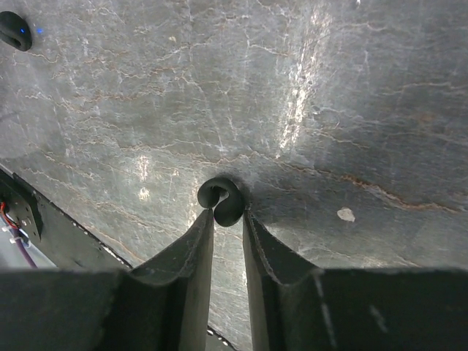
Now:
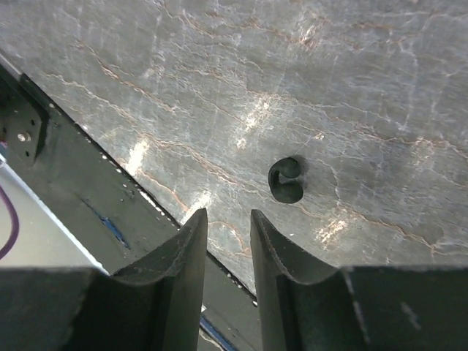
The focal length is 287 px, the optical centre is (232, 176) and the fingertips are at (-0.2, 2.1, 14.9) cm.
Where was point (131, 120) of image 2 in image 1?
[75, 191]
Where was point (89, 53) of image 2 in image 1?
[35, 147]
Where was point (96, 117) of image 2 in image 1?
[58, 194]
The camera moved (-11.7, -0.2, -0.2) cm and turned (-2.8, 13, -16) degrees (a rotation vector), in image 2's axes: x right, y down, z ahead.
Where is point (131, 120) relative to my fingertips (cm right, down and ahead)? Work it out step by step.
Same point in image 1: (75, 191)
Lens distortion: small
Corrected for the turn = (75, 191) rotated by (2.8, -13, 16) degrees = (-19, 117)
Parallax in x = -19 - 131 = -150 px
Pixels from centre = -19 - 232 = -251 px
Depth = (focal length * move right - pixels from centre * move ahead) / parallax = (287 * (-11.7) - (-251) * (-0.2)) / (-150) = (-3357.9 - 50.2) / (-150) = -3408.1 / (-150) = 22.7 cm
Right of the camera = (x - centre x) * depth / focal length = (131 - 232) * 22.7 / 287 = -8.0 cm
Down from the camera = (y - centre y) * depth / focal length = (120 - 176) * 22.7 / 287 = -4.4 cm
Offset = (right, down, depth) - fingertips = (-8.0, -4.4, 22.7) - (-0.2, 2.1, 14.9) = (-7.8, -6.5, 7.8) cm
Would closing now pinch that exact spot? no
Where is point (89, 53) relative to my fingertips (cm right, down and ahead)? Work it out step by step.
Same point in image 1: (35, 147)
Lens distortion: small
Corrected for the turn = (35, 147) rotated by (2.8, -13, 16) degrees = (-60, 49)
Parallax in x = -60 - 89 = -149 px
Pixels from centre = -60 - 232 = -292 px
Depth = (focal length * move right - pixels from centre * move ahead) / parallax = (287 * (-11.7) - (-292) * (-0.2)) / (-149) = (-3357.9 - 58.4) / (-149) = -3416.3 / (-149) = 22.9 cm
Right of the camera = (x - centre x) * depth / focal length = (89 - 232) * 22.9 / 287 = -11.4 cm
Down from the camera = (y - centre y) * depth / focal length = (53 - 176) * 22.9 / 287 = -9.8 cm
Offset = (right, down, depth) - fingertips = (-11.4, -9.8, 22.9) - (-0.2, 2.1, 14.9) = (-11.2, -11.9, 8.0) cm
Would closing now pinch that exact spot? no
